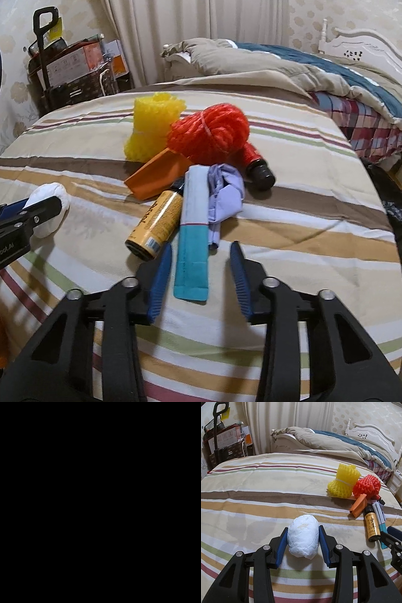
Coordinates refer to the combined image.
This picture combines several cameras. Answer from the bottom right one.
Prompt: Camera distance of the crumpled white tissue ball at (303, 535)? Give it in cm.
Response: The crumpled white tissue ball at (303, 535) lies at roughly 9.5 centimetres from the camera.

Prompt: distance from the crumpled white tissue ball at (303, 535) to the rumpled quilt at (333, 440)? Give it in cm.
Response: The crumpled white tissue ball at (303, 535) and the rumpled quilt at (333, 440) sit about 60.7 centimetres from each other.

Prompt: Using depth, how far is the spot at (367, 540) from the spot at (308, 496)? Give it in cm.
Response: The distance from the spot at (367, 540) to the spot at (308, 496) is 13.9 centimetres.

